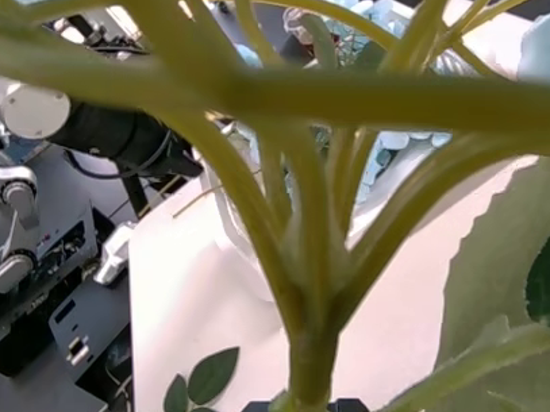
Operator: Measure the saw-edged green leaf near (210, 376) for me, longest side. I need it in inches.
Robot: It comes to about 3.0 inches.
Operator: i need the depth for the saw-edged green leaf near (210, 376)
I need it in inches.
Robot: Roughly 24.1 inches from the viewpoint.
